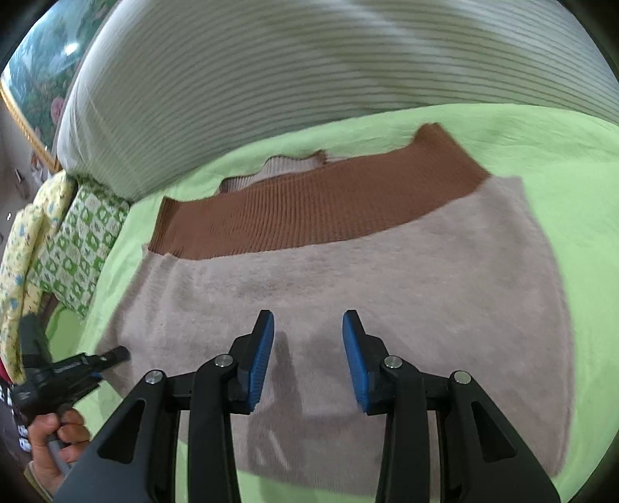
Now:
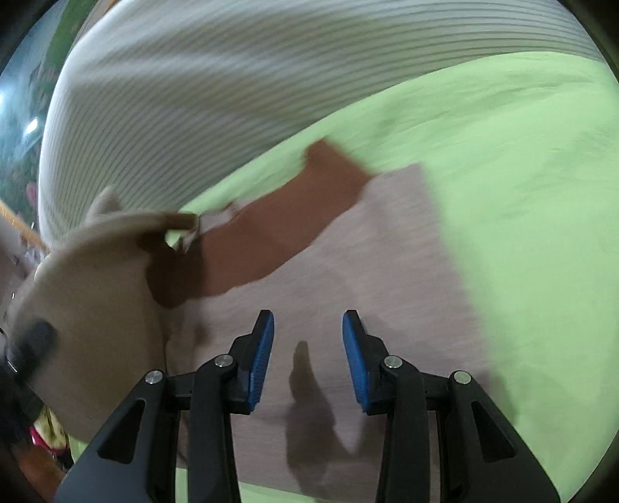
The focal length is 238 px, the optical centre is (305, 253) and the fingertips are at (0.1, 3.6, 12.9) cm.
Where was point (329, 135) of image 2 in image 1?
[439, 122]
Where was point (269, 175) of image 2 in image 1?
[367, 138]
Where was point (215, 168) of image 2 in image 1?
[305, 113]
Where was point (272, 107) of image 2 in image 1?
[391, 75]
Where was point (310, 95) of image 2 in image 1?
[430, 79]
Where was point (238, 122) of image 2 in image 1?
[350, 75]
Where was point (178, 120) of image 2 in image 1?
[284, 49]
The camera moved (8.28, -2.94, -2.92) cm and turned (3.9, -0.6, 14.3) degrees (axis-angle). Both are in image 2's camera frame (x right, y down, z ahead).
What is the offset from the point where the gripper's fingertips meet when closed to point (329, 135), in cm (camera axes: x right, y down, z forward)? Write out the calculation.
Same point in image 1: (439, 122)
Lens distortion: too large to triangulate
Estimated depth ≈ 22.1 cm
Right of the camera ≈ 2.4 cm
Down from the camera ≈ -12.1 cm
From the fingertips = (right, down, depth) - fingertips = (2.4, -12.1, 22.1) - (0.1, 3.6, 12.9) = (2.3, -15.7, 9.2) cm
Between the fingers? no
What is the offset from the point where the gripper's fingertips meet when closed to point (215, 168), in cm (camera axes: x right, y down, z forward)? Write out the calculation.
Same point in image 1: (305, 113)
Lens distortion: too large to triangulate
Estimated depth ≈ 28.9 cm
Right of the camera ≈ -12.2 cm
Down from the camera ≈ -11.5 cm
From the fingertips = (right, down, depth) - fingertips = (-12.2, -11.5, 28.9) - (0.1, 3.6, 12.9) = (-12.3, -15.1, 16.0) cm
Between the fingers? no
